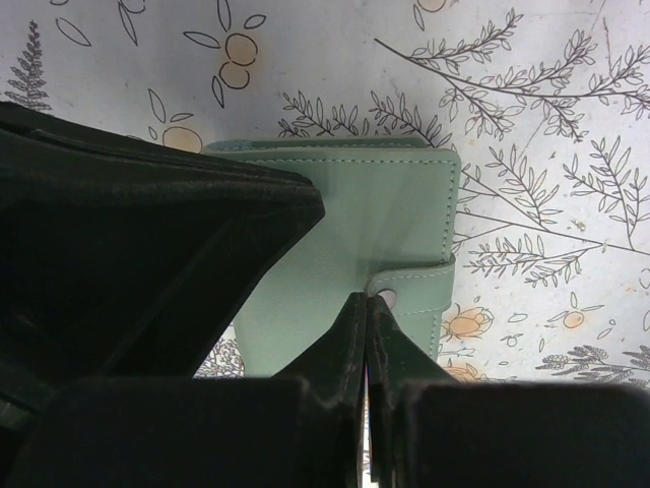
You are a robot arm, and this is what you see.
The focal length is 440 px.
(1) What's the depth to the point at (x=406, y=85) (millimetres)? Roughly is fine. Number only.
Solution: 137
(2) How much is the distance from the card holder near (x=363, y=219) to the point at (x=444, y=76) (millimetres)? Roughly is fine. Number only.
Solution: 52
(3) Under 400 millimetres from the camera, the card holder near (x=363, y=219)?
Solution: Yes
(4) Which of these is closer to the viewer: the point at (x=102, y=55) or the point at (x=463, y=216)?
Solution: point at (x=102, y=55)
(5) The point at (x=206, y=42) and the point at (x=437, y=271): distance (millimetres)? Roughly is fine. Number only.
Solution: 103
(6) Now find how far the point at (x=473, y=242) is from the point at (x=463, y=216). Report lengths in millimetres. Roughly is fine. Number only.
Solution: 13
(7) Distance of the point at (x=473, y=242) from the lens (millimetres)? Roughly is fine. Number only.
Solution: 165
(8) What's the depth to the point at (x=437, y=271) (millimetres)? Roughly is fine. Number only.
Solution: 151
